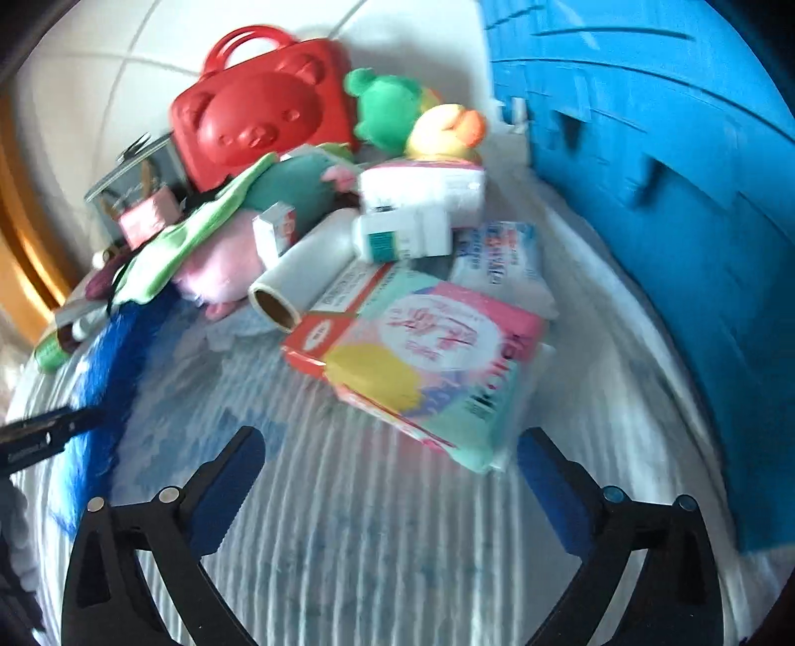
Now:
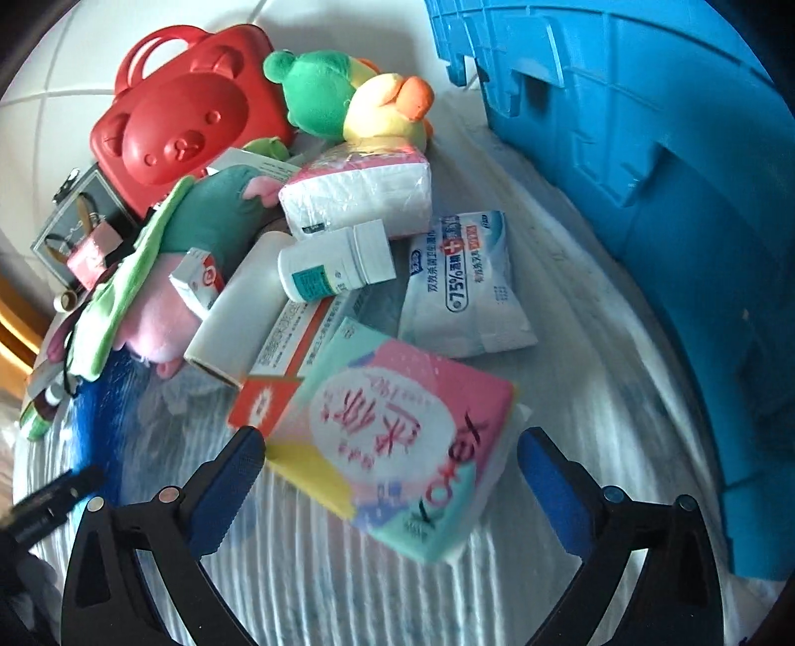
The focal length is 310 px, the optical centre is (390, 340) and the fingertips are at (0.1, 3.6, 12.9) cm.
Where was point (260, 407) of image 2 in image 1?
[318, 334]
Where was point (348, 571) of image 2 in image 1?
[369, 497]
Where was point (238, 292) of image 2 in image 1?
[312, 246]
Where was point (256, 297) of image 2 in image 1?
[326, 253]
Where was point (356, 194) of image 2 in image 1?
[424, 186]
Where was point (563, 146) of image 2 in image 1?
[588, 172]
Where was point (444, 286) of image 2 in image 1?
[486, 267]
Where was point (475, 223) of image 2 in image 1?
[514, 228]
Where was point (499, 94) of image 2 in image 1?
[542, 131]
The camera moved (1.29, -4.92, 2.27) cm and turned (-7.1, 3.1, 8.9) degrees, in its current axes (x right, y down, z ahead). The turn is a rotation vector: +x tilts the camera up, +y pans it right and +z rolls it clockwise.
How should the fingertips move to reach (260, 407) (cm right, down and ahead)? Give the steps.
Same point in image 1: (318, 334)
Lens distortion: small
With the camera's turn undone = (318, 334) rotated by (7.1, -3.1, -8.9) degrees = (296, 308)
Disparity in y = 308 - 407 = -99 px
Pixels from centre = 308 - 340 = -32 px
Depth = (focal length × move down - pixels from centre × move ahead) / disparity = (310 × (-4.92) - (-32) × 2.27) / (-99) = (-1525.2 - (-72.64)) / (-99) = -1452.56 / (-99) = 14.7 cm
Right of the camera ≈ -6.7 cm
Down from the camera ≈ 3.5 cm
From the fingertips = (right, down, depth) - fingertips = (-6.7, 3.5, 14.7) - (0.1, 3.6, 12.9) = (-6.8, -0.1, 1.8) cm
Between the fingers? no
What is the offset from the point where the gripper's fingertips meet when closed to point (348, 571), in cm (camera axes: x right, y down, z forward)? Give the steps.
Same point in image 1: (369, 497)
Lens distortion: too large to triangulate
Depth ≈ 10.8 cm
Right of the camera ≈ -1.9 cm
Down from the camera ≈ 10.3 cm
From the fingertips = (right, down, depth) - fingertips = (-1.9, 10.3, 10.8) - (0.1, 3.6, 12.9) = (-2.0, 6.7, -2.1) cm
Between the fingers? no
